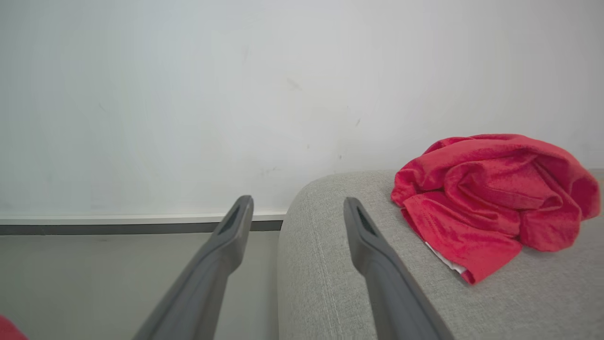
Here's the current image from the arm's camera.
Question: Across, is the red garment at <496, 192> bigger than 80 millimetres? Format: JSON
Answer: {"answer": true}

